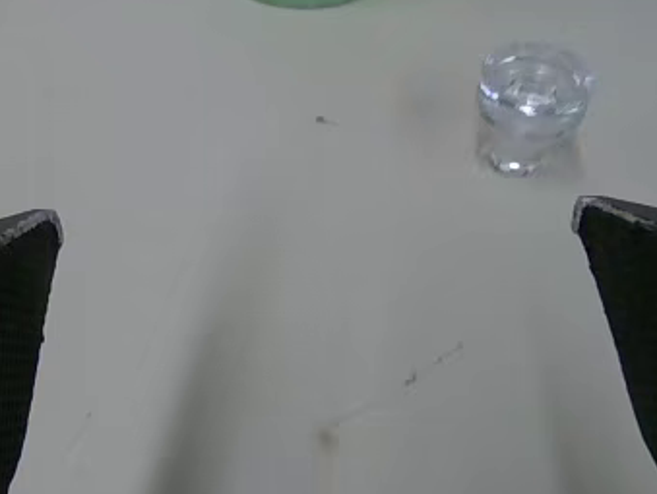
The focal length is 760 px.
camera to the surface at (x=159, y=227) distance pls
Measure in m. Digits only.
0.190
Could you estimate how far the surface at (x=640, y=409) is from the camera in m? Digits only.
0.096
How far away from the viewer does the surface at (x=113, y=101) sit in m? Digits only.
0.225
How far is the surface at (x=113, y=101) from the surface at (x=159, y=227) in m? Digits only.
0.057
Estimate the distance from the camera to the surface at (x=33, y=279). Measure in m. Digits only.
0.090
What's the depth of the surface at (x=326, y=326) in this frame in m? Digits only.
0.174
